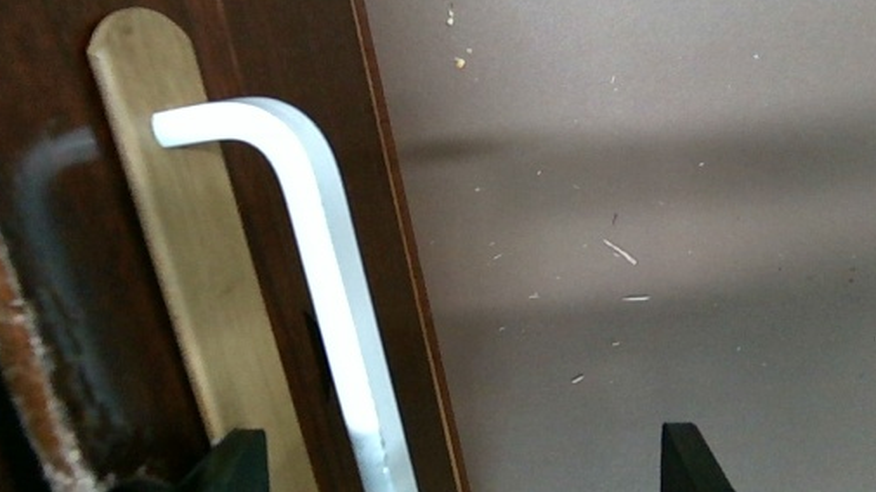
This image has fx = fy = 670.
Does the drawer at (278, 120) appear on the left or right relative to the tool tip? Left, I think.
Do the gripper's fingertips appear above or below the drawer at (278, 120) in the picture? The gripper's fingertips appear below the drawer at (278, 120) in the picture.
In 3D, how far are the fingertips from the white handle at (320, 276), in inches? 2.4 in in a straight line.
